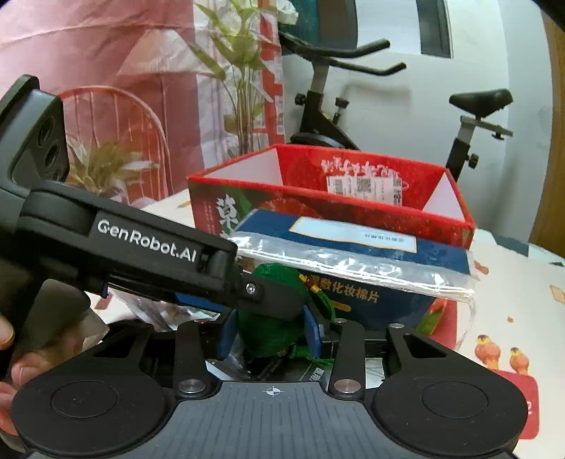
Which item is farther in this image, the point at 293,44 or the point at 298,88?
the point at 298,88

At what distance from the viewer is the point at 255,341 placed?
14.0 centimetres

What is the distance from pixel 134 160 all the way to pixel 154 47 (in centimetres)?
28.0

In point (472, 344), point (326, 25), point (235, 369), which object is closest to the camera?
point (235, 369)

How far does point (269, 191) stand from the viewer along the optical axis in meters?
0.249

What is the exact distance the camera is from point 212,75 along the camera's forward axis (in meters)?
0.608

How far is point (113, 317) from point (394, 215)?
12.90 inches

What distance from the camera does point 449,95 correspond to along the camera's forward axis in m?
0.801

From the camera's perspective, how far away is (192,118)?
61.2cm

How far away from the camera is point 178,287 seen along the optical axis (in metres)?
0.094

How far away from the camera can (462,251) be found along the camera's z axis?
0.153 m

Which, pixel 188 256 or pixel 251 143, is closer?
pixel 188 256

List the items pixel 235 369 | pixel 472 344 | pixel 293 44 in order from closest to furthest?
pixel 235 369 < pixel 472 344 < pixel 293 44

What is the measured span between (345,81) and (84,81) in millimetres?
1120

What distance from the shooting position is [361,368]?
2.54 inches

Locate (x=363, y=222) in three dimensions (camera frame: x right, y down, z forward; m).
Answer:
(0.080, -0.021, 0.214)

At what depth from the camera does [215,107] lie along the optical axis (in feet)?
2.171

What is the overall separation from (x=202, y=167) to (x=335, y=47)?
109.1 centimetres

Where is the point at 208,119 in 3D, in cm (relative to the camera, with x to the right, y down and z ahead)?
(-17.1, -35.3, 65.9)

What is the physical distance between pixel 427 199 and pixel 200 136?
57.6 centimetres

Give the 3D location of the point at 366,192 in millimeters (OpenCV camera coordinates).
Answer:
(162, -91, 417)

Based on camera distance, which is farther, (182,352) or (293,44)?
(293,44)

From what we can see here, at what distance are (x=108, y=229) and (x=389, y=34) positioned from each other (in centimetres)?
148.1
